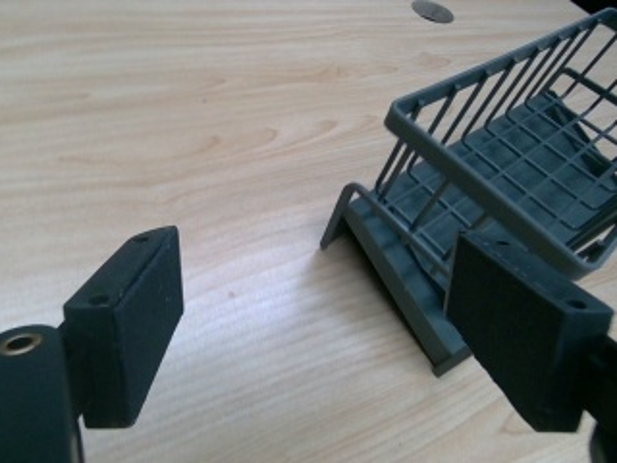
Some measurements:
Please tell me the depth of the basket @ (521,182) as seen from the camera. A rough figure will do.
roughly 0.26 m

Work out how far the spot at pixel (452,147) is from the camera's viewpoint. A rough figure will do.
roughly 0.27 m

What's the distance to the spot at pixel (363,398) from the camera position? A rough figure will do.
roughly 0.20 m

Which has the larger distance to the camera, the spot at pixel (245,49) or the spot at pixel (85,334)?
the spot at pixel (245,49)

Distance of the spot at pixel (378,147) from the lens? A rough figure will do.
roughly 0.31 m

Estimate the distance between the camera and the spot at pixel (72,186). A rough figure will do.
roughly 0.23 m

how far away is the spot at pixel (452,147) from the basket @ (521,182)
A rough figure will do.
roughly 0.05 m

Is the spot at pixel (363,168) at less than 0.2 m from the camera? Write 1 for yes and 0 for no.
0

